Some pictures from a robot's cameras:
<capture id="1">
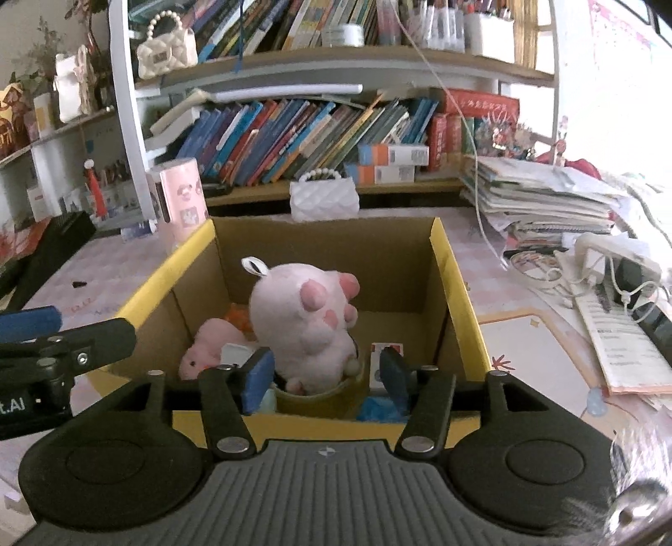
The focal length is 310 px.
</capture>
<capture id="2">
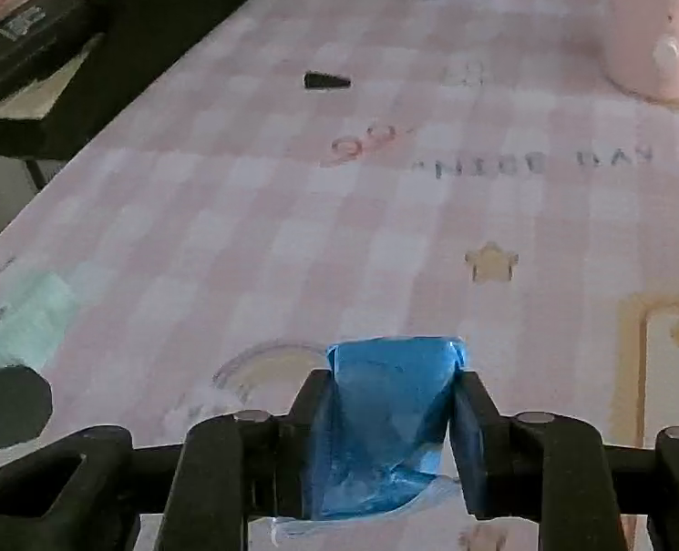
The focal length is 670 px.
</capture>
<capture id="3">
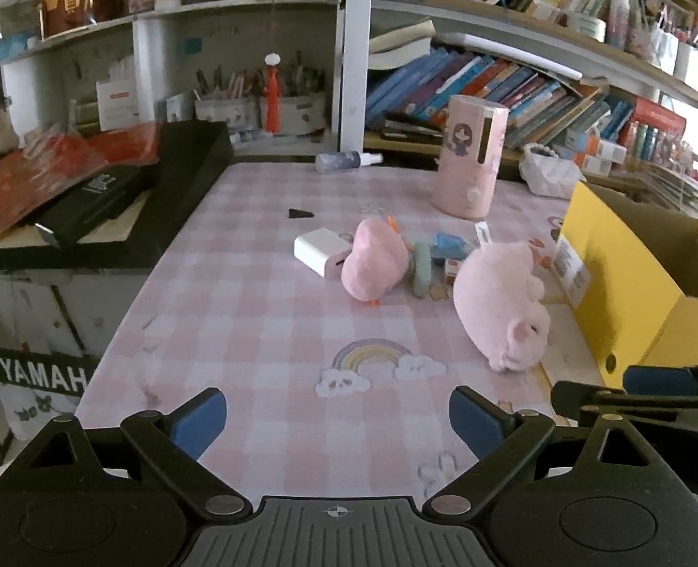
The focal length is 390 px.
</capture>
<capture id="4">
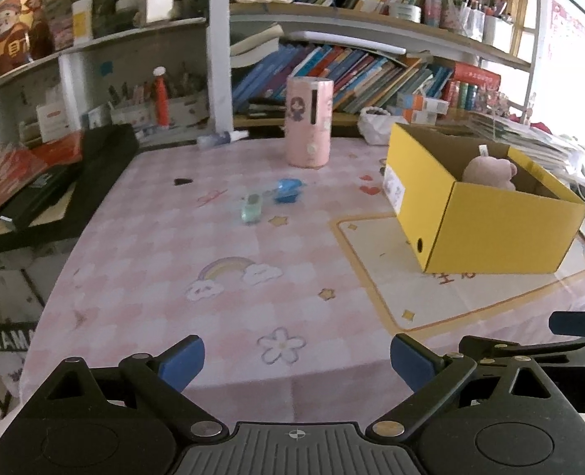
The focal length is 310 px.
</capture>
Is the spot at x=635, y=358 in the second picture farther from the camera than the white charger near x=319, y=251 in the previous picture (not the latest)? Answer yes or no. no
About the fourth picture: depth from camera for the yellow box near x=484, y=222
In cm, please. 28.4cm
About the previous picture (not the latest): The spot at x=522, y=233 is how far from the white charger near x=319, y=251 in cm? 30.8cm
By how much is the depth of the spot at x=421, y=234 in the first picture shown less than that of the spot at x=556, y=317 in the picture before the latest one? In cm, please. 6.9cm
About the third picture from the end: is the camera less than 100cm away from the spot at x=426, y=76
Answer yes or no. yes
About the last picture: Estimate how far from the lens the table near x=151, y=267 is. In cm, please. 33.7cm
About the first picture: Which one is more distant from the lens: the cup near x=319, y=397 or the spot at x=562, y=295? the spot at x=562, y=295
